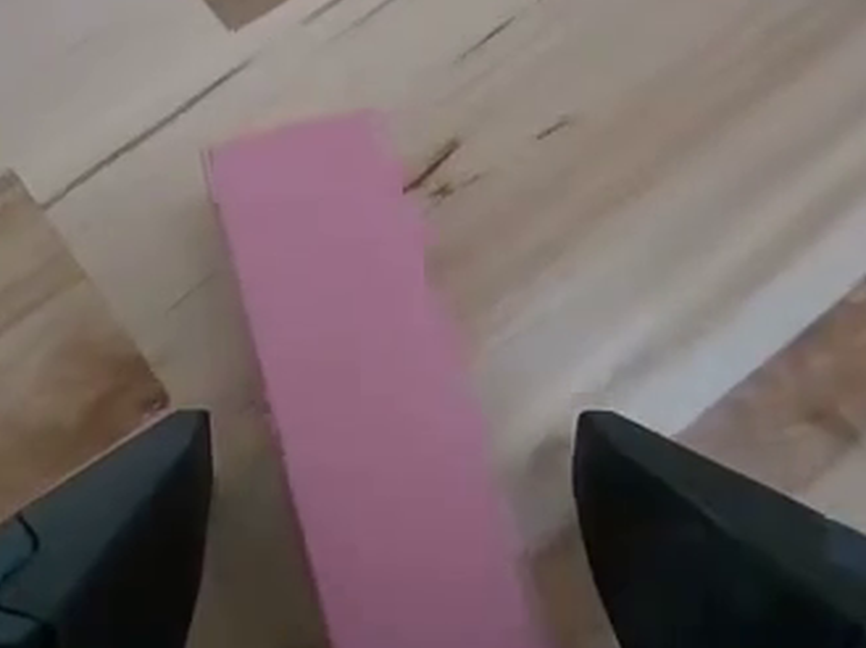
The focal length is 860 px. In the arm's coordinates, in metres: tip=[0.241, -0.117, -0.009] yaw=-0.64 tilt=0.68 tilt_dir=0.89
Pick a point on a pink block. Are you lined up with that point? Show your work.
Pink block: pixel (438, 641)
Going straight down, the gripper lands at: (403, 454)
Error right in the picture ~ 0.003 m
Error up in the picture ~ -0.022 m
Picture right, in the arm's axes = (cos(yaw), sin(yaw)) = (cos(-0.64), sin(-0.64)) = (0.802, -0.597)
Picture up, in the arm's axes = (-sin(yaw), cos(yaw)) = (0.597, 0.802)
Move = error right * picture right + error up * picture up = 0.003 * (0.802, -0.597) + (-0.022) * (0.597, 0.802) = (-0.011, -0.019) m
Goal = tip + move = (0.241, -0.117) + (-0.011, -0.019) = (0.230, -0.136) m
Length of the move = sqrt((-0.011)**2 + (-0.019)**2) = 0.022 m
Lined up (within 0.02 m)? 0.022 >= 0.02, so no
